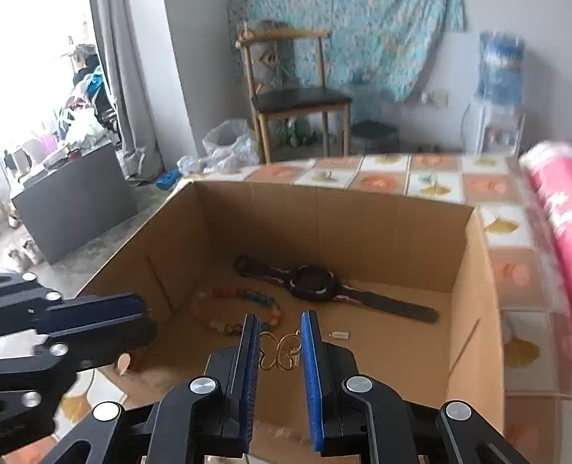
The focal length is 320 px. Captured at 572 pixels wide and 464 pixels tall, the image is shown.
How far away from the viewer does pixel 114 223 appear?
4.586 ft

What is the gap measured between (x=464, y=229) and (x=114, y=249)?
4.406ft

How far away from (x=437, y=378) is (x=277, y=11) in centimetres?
191.6

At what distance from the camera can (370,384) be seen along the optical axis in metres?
0.077

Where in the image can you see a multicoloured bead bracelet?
(240, 308)

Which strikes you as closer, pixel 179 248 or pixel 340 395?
pixel 340 395

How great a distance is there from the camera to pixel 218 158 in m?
1.523

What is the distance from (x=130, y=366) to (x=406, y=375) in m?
0.262

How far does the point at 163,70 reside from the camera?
4.599 feet

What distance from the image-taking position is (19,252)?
122.2 centimetres

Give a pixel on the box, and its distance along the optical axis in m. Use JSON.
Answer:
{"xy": [381, 221], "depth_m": 0.290}

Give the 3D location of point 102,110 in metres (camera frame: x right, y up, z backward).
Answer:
(-1.069, 0.723, -1.569)

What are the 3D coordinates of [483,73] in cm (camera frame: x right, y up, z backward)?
(96.3, 79.1, -122.4)

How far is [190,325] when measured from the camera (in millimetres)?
318

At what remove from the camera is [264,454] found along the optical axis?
0.666 ft

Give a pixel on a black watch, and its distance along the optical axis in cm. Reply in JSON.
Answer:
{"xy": [313, 292], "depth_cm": 31.9}

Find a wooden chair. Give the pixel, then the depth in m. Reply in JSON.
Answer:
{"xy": [293, 96], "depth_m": 1.315}

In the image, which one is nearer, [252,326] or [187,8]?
[252,326]

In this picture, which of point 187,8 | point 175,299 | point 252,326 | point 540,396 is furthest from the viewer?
point 187,8

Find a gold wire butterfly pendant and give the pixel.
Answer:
(279, 351)

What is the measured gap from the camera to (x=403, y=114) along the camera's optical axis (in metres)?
1.649
